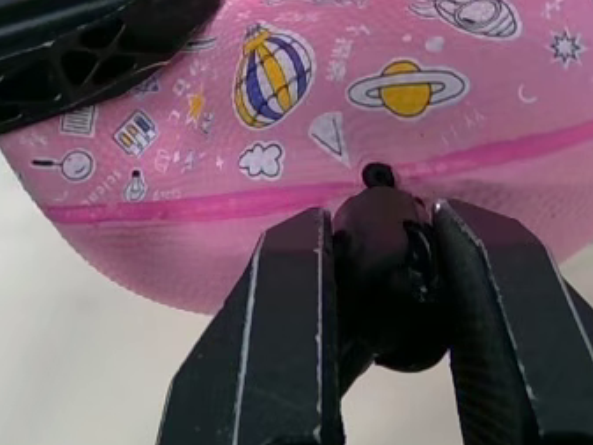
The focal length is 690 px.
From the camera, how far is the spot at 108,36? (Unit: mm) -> Around 130 millimetres.
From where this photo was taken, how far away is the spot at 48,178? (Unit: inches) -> Its depth is about 6.1 inches.
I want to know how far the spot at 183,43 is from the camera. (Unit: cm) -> I'd say 13.5 centimetres.
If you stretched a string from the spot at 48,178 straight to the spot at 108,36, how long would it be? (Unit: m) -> 0.041 metres
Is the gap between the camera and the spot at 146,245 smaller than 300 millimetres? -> Yes.
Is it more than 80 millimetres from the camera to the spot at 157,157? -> Yes.
